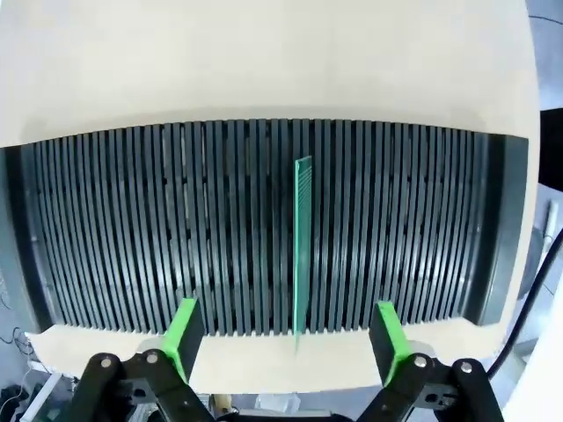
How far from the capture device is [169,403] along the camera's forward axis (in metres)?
0.08

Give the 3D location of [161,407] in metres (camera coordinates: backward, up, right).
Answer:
(-0.076, -0.055, -0.035)

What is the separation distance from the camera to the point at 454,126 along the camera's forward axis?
0.25m

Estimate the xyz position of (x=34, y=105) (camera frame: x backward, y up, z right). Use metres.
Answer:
(-0.222, 0.110, -0.236)

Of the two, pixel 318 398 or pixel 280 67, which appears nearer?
pixel 280 67

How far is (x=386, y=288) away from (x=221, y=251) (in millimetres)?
143

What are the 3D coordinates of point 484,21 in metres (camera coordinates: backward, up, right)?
(-0.223, 0.201, 0.206)

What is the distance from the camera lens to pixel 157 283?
0.25 metres

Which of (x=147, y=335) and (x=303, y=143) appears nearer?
(x=303, y=143)

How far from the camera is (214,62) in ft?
0.75

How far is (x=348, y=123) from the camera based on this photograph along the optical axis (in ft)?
0.74

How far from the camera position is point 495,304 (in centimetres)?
24.2

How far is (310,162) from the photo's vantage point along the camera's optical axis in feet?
0.75

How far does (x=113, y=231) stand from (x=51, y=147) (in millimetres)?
93

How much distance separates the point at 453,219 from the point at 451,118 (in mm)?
92

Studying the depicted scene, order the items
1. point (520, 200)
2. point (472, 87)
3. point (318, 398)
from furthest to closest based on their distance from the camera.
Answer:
1. point (318, 398)
2. point (472, 87)
3. point (520, 200)

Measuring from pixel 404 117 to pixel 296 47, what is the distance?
0.11 m

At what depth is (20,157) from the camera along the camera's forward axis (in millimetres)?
207

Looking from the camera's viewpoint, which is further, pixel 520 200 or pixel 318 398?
pixel 318 398

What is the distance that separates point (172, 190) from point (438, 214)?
21.8 centimetres

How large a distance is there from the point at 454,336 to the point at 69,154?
427mm

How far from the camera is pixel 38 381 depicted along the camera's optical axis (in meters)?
1.33

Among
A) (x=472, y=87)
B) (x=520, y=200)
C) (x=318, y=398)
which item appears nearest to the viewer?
(x=520, y=200)
